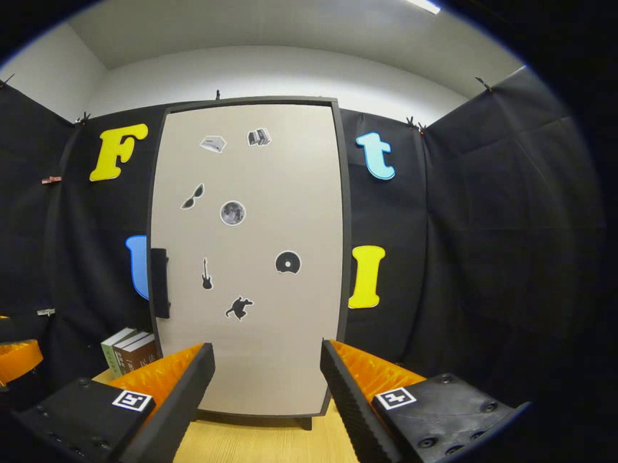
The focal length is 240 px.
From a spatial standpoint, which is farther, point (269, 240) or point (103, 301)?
point (103, 301)

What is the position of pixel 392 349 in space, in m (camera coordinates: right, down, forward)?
(0.524, 0.755, 1.119)

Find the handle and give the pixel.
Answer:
(159, 282)

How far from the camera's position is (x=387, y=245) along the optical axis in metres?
1.097

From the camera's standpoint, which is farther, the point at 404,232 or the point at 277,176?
the point at 404,232

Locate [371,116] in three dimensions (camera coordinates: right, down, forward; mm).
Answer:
(385, -732, 1137)

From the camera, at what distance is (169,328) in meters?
0.363

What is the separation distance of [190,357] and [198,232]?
324mm

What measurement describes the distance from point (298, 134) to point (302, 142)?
0.022 meters

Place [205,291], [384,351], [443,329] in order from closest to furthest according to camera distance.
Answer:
[205,291]
[443,329]
[384,351]

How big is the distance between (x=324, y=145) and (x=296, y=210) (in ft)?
0.538

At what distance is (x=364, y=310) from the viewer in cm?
105.9

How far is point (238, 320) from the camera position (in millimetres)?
388

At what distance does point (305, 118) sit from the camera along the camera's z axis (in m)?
0.436

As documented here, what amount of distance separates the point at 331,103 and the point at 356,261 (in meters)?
0.784

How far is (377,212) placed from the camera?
1093 millimetres

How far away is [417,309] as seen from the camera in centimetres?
115.2

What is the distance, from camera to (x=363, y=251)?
1059 millimetres
